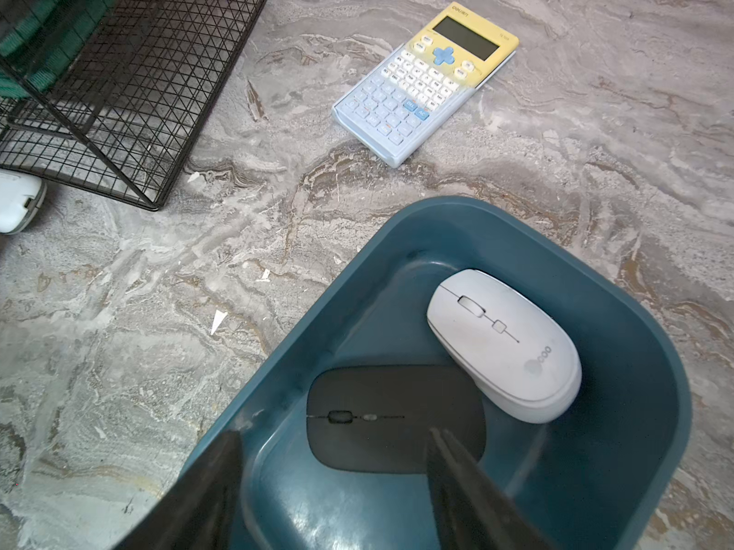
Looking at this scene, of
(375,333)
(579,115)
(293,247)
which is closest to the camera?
(375,333)

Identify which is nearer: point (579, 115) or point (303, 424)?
point (303, 424)

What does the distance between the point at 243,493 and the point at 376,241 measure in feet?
0.567

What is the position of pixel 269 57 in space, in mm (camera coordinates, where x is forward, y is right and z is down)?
(308, -103, -211)

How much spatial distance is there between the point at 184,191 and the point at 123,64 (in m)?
0.184

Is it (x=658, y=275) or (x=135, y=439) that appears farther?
(x=658, y=275)

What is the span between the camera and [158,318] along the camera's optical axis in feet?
0.763

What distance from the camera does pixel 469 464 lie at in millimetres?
80

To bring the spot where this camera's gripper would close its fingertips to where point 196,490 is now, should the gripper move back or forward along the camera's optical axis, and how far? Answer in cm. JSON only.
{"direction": "back", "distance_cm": 2.7}

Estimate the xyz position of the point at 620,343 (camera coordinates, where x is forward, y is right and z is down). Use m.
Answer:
(0.182, 0.135, 0.035)

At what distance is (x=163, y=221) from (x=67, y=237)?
9.3cm

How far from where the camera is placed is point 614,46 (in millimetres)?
306

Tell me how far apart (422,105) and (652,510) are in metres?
0.271

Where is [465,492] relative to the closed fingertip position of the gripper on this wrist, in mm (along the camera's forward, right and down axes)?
(-21, 32, -3)

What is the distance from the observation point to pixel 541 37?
31.1cm

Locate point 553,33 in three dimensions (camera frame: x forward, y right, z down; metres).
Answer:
(0.312, 0.177, -0.216)

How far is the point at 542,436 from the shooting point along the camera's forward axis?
0.209 metres

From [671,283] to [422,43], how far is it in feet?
0.872

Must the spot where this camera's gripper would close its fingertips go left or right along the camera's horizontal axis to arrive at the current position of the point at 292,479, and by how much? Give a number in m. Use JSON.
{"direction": "left", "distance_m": 0.040}

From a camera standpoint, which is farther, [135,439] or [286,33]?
[286,33]

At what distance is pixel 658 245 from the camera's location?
251 millimetres

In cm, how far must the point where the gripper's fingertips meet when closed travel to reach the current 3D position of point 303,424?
12.8

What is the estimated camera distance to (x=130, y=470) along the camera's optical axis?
20.2 cm

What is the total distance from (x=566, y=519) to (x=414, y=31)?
1.237 ft

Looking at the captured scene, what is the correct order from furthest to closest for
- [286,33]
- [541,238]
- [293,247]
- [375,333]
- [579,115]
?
1. [286,33]
2. [579,115]
3. [293,247]
4. [375,333]
5. [541,238]

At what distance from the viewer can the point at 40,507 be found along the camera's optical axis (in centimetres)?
19.4

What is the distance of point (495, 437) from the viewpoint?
0.688 ft
